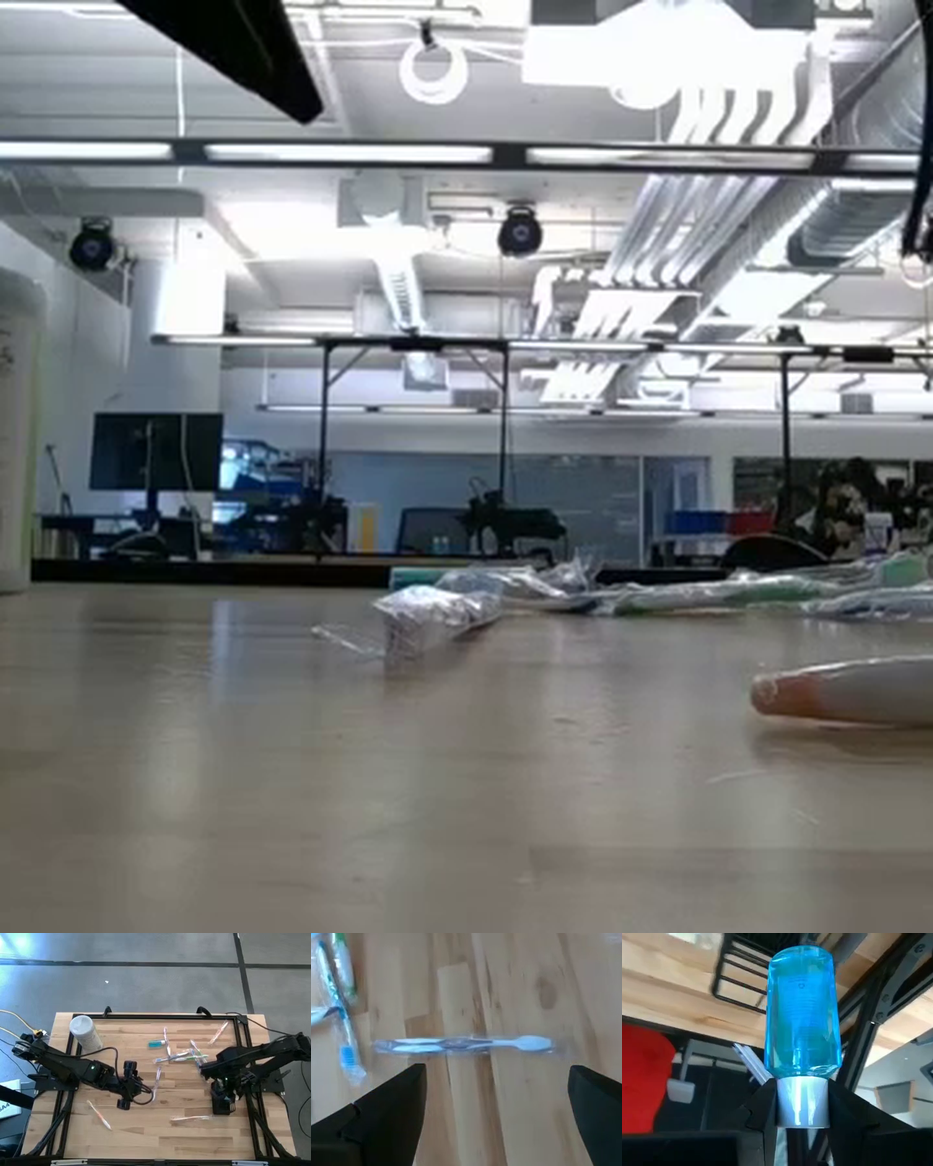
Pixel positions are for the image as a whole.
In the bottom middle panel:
What distance separates the wrapped toothbrush seen at (465, 1046) from the camera?

~12.2 in

left or right of the jaws: the wrapped toothbrush seen at (465, 1046)

left

